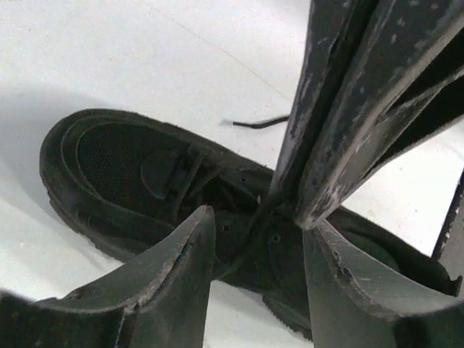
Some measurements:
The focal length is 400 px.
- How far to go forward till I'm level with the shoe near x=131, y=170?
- The fingertips would draw even with the shoe near x=131, y=170 after a forward move of 67 mm.
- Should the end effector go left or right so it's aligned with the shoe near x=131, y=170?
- Aligning the TCP with the shoe near x=131, y=170 requires a shift to the left.
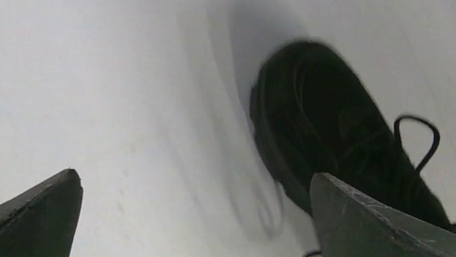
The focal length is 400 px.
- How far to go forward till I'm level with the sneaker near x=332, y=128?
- The fingertips would draw even with the sneaker near x=332, y=128 after a forward move of 108 mm.
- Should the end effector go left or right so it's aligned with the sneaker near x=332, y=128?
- Aligning the TCP with the sneaker near x=332, y=128 requires a shift to the right.
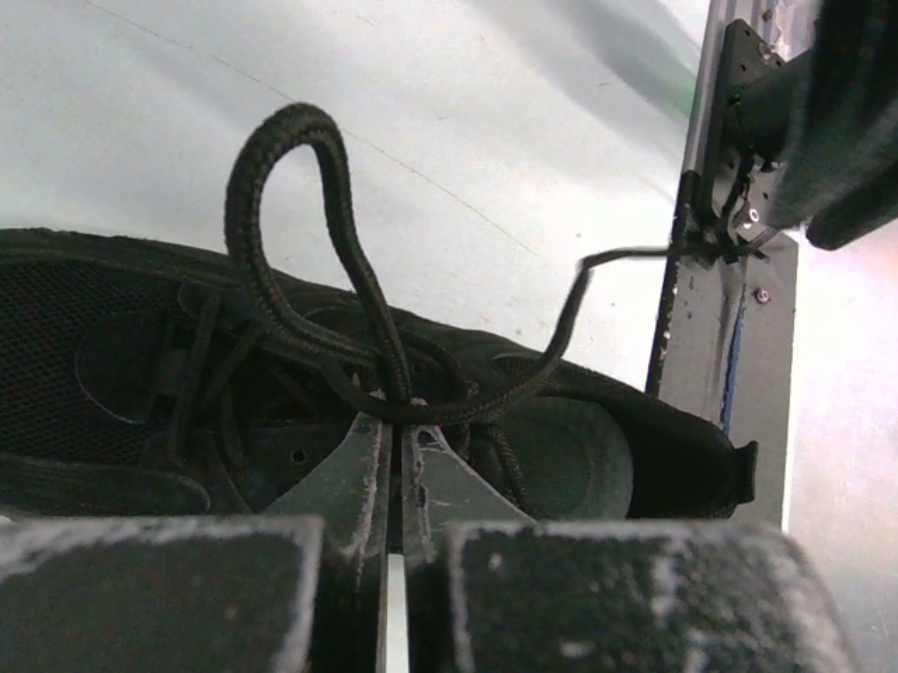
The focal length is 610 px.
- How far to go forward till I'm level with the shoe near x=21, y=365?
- The fingertips would draw even with the shoe near x=21, y=365 after a forward move of 9 mm.
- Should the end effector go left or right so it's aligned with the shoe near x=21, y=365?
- Aligning the TCP with the shoe near x=21, y=365 requires a shift to the left.
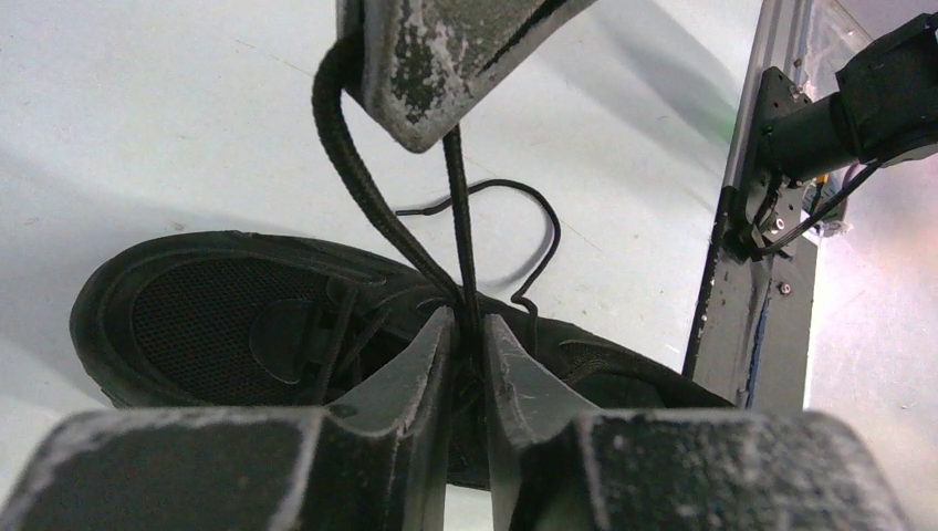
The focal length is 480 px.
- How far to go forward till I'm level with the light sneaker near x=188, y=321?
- The fingertips would draw even with the light sneaker near x=188, y=321 after a forward move of 8 mm.
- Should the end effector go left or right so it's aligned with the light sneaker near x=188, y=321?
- Aligning the TCP with the light sneaker near x=188, y=321 requires a shift to the left.
